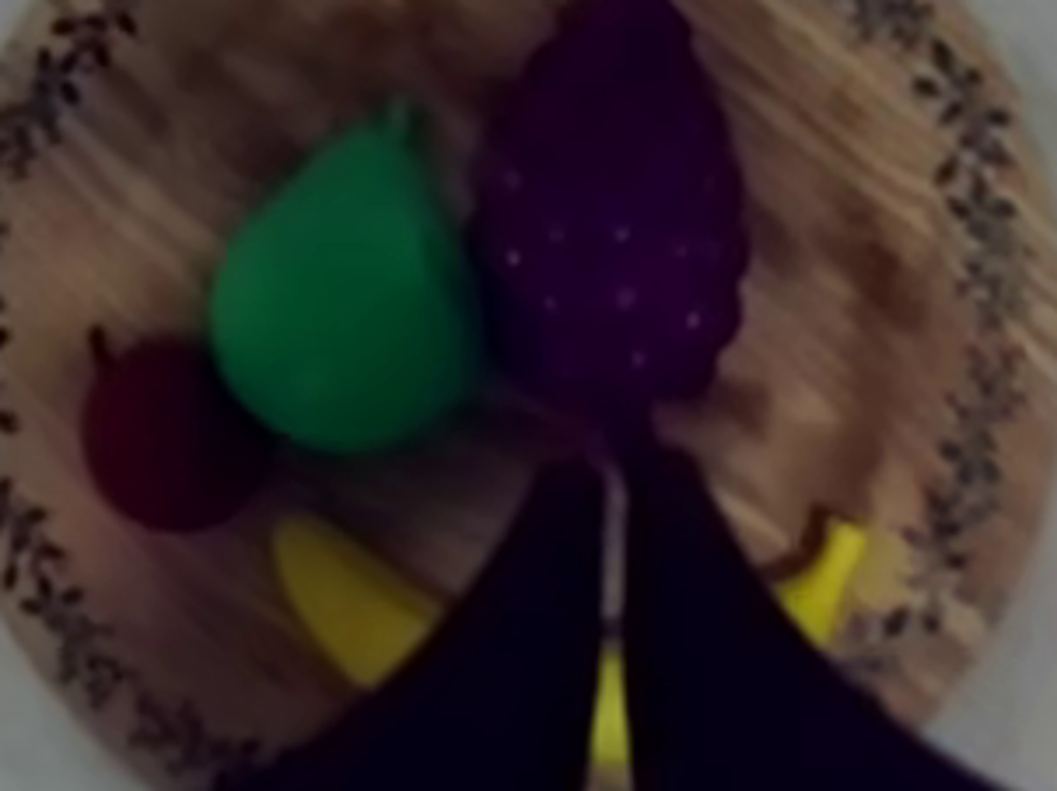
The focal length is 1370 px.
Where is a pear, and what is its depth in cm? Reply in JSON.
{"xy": [344, 306], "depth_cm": 29.3}
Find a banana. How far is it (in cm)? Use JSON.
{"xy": [369, 617], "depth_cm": 32.5}
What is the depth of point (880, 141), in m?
0.348
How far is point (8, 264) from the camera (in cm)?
33.3
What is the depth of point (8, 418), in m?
0.329
